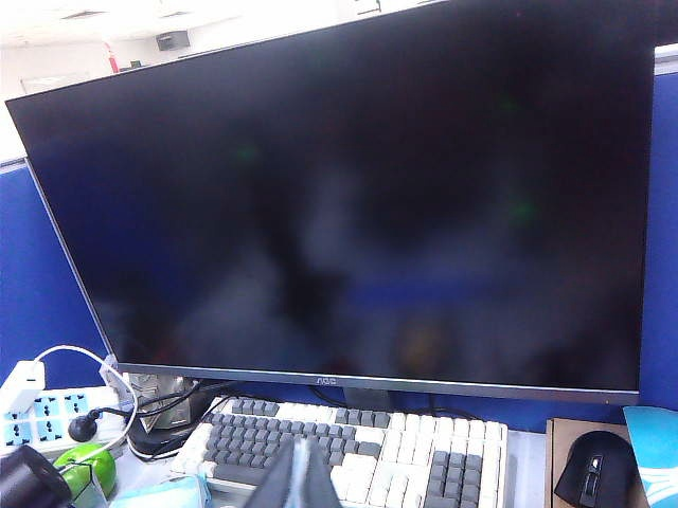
Prompt: Estimate the real-world distance between the spot at [501, 305] and the spot at [304, 272].
Response: 195 mm

Prompt: Give me the depth of the spot at [293, 339].
Response: 542 mm

Prompt: Work out how far the spot at [501, 305] is from the camera's viewpoint.
Response: 450 mm

Prompt: Estimate the distance from the camera to the spot at [334, 432].
Response: 645 mm

Prompt: Measure the spot at [416, 314] to the spot at [352, 39], straight line.
Response: 260 mm

